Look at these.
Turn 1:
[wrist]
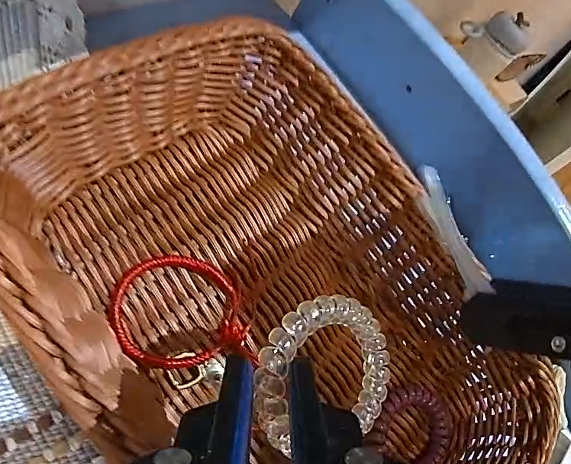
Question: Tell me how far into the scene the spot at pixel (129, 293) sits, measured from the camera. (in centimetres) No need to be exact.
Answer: The depth is 20 cm.

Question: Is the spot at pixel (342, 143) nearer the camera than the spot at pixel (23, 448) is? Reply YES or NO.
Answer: NO

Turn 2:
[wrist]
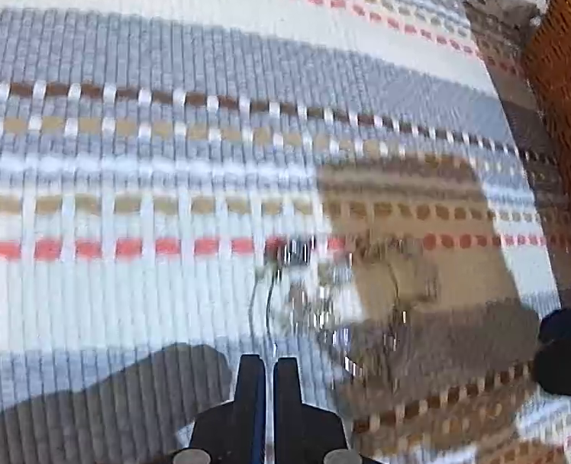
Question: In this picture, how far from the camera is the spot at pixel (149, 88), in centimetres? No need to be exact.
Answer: 16 cm.

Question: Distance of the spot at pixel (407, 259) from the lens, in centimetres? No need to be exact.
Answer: 19 cm from the camera.

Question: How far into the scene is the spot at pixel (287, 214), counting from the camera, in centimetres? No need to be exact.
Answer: 17 cm from the camera.

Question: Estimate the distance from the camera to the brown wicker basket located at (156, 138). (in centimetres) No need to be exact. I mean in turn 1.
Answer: Its depth is about 24 cm.

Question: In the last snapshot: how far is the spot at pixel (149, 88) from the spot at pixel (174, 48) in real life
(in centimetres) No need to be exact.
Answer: ~2 cm

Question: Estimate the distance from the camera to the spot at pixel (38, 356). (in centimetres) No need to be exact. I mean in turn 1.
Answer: It's roughly 13 cm from the lens.

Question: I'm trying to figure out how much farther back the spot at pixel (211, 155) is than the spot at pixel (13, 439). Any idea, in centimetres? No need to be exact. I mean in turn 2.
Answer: The spot at pixel (211, 155) sits 6 cm further back.

